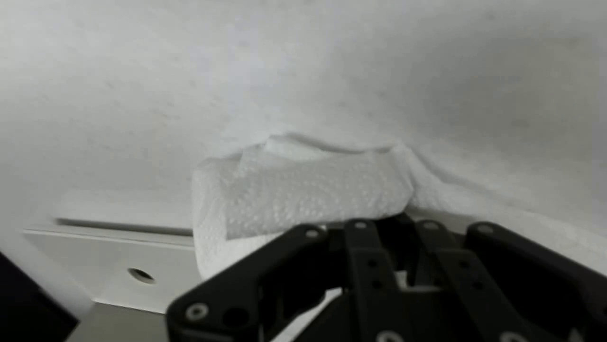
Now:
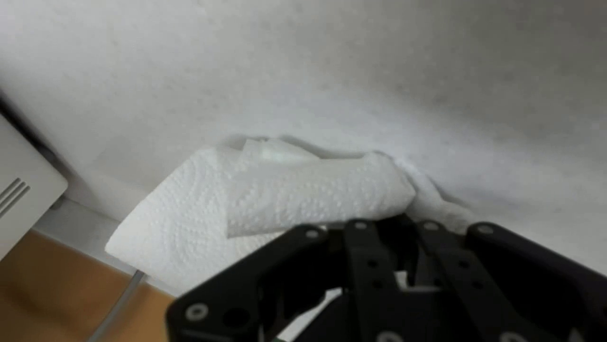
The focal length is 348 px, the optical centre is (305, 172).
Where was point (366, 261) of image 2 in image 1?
on the gripper
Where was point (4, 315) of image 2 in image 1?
out of view
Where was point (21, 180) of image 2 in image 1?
out of view
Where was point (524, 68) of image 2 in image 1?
out of view
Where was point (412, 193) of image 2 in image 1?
moved
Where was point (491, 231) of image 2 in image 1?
on the gripper
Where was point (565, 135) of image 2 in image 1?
out of view
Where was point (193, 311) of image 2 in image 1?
on the gripper
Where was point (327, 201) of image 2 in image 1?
moved
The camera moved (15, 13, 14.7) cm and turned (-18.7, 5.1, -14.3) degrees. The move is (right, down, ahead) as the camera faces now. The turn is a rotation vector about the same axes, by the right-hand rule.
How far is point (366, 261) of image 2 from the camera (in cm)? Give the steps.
In image 1: it moves with the camera, so can't triangulate
Estimated depth ≈ 9.5 cm
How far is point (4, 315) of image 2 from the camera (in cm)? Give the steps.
In image 1: out of view, so can't triangulate
Estimated depth ≈ 38.0 cm
